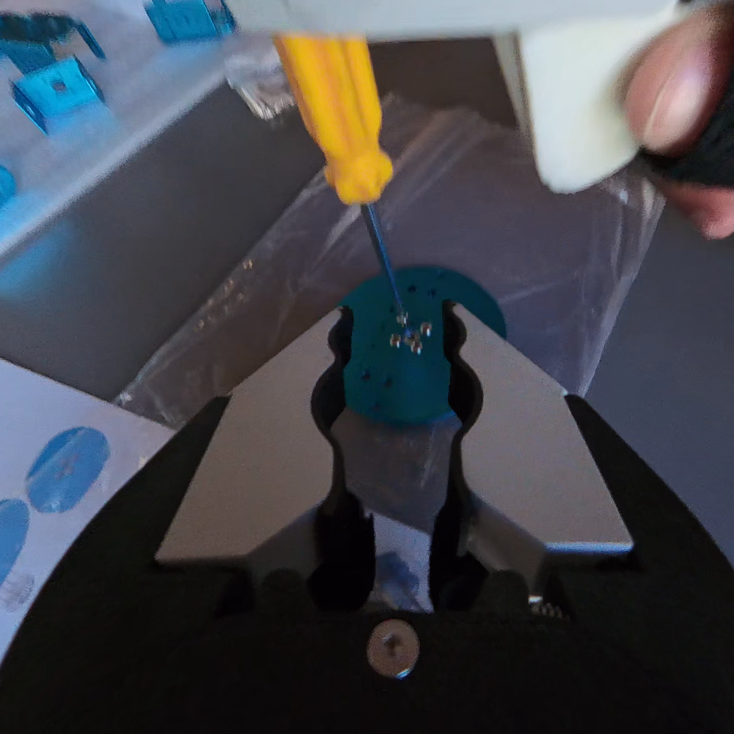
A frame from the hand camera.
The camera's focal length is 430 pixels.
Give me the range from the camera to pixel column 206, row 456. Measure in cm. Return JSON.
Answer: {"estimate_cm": 8.3}
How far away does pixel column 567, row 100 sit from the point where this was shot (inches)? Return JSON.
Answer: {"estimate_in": 2.7}
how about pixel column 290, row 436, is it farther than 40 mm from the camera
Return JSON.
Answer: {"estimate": true}
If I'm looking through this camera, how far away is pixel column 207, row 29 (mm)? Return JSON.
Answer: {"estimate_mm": 305}
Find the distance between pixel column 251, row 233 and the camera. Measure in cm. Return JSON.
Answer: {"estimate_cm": 23.3}
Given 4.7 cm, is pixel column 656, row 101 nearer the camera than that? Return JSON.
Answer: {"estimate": false}
